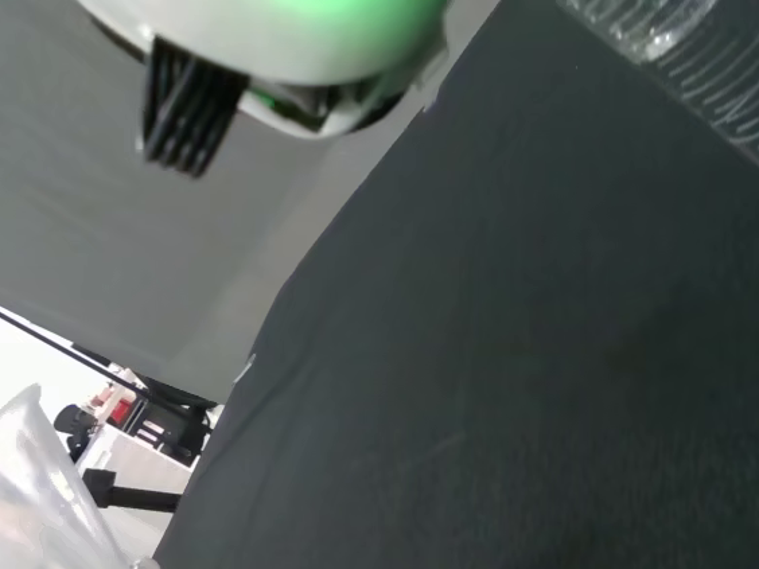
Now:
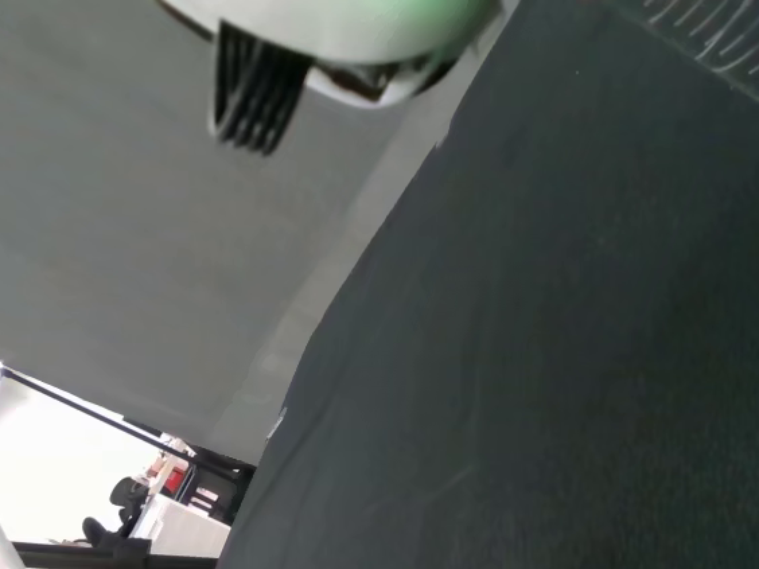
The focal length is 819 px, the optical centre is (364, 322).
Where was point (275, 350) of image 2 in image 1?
[237, 292]
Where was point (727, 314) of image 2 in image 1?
[709, 331]
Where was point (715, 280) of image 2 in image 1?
[700, 299]
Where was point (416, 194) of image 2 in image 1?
[402, 159]
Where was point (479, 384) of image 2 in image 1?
[468, 360]
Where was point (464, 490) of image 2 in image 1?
[451, 457]
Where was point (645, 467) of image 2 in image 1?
[626, 456]
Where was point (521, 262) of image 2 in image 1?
[514, 250]
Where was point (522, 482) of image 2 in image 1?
[509, 456]
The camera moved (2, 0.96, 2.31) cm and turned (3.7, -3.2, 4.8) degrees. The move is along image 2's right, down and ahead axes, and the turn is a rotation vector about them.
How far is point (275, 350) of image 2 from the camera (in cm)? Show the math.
Match in image 1: (237, 292)
Lens distortion: small
With the camera's turn undone = (237, 292) rotated by (-3.7, 3.2, -4.8) degrees = (284, 354)
Shift in x = 284 - 275 = 9 px, too small to triangulate
Depth ≈ 217.2 cm
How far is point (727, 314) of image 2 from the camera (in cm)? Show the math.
Match in image 1: (709, 331)
Lens distortion: small
With the camera's turn undone = (709, 331) rotated by (-3.7, 3.2, -4.8) degrees = (767, 353)
Shift in x = 767 - 727 = 40 px
Pixels from centre = 767 - 364 = 403 px
Depth = (focal length * move right - pixels from centre * move ahead) / shift = (819 * 2 - 403 * 2.31) / 40 = (1638 - 930.93) / 40 = 707.07 / 40 = 17.7 cm
